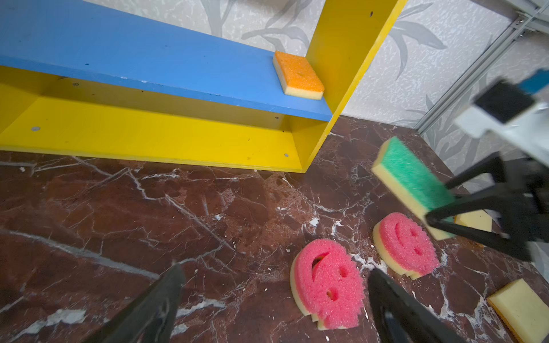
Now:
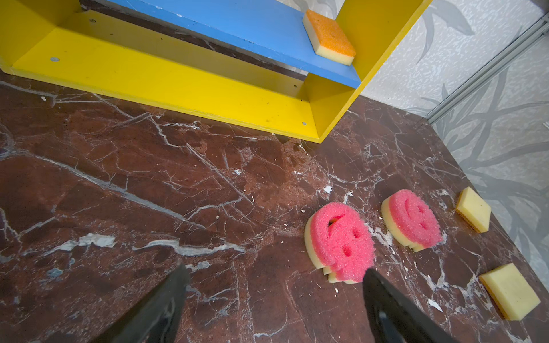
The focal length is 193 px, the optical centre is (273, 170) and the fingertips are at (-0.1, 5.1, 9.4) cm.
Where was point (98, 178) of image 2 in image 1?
[72, 246]
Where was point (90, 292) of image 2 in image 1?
out of view
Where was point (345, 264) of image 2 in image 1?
[331, 311]
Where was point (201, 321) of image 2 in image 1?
out of view
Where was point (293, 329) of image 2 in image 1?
out of view
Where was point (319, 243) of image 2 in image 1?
[302, 289]
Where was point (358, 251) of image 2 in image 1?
[345, 293]
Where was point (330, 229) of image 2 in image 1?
[313, 271]
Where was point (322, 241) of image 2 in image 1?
[305, 286]
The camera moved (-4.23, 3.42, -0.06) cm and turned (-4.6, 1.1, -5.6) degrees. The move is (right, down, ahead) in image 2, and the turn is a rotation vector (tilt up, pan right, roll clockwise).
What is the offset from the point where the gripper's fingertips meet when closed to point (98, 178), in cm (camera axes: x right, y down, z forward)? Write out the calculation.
In image 1: (72, 246)
Lens distortion: small
With the camera's turn undone = (72, 246) rotated by (4.6, -1.1, 5.6) degrees = (63, 210)
Disparity in x = 63 - 98 = -35 px
Pixels from centre = 63 - 273 = -210 px
Depth = (focal length × move right - pixels from centre × move ahead) / disparity = (193 × (-4.23) - (-210) × (-0.06)) / (-35) = (-816.39 - 12.6) / (-35) = -828.99 / (-35) = 23.7 cm
Right of the camera = (x - centre x) × depth / focal length = (98 - 273) × 23.7 / 193 = -21.5 cm
Down from the camera = (y - centre y) × depth / focal length = (178 - 170) × 23.7 / 193 = 1.0 cm
Offset = (right, down, depth) - fingertips = (-21.5, 1.0, 23.7) - (-0.1, 5.1, 9.4) = (-21.4, -4.1, 14.3) cm
Would closing now pinch that exact spot? no
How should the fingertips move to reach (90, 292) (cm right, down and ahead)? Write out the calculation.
In image 1: out of view, so can't triangulate
Depth by eye ≈ 18.5 cm
Right of the camera ≈ -17.6 cm
Down from the camera ≈ 11.0 cm
Offset = (right, down, depth) - fingertips = (-17.6, 11.0, 18.5) - (-0.1, 5.1, 9.4) = (-17.5, 5.9, 9.1) cm
Would closing now pinch that exact spot? no
